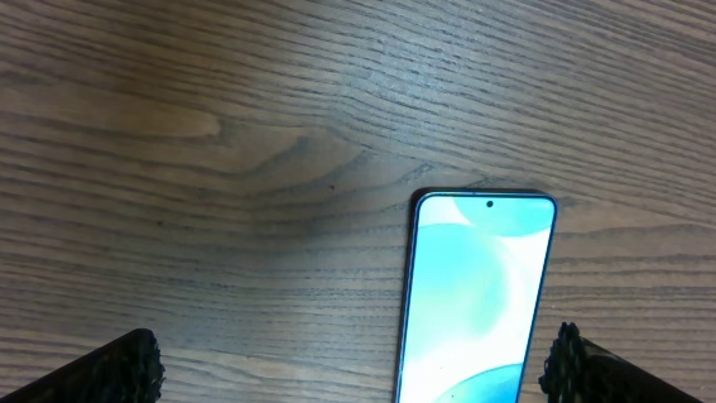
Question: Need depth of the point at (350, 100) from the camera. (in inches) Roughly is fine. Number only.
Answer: 7

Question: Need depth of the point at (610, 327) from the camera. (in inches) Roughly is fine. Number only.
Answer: 10

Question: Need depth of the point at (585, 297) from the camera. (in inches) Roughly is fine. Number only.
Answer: 9

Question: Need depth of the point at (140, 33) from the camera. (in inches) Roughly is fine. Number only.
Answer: 7

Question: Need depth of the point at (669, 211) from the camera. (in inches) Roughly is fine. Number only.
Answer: 9

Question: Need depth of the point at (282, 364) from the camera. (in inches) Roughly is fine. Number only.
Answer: 9

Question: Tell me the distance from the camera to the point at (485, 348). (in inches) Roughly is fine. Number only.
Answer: 9

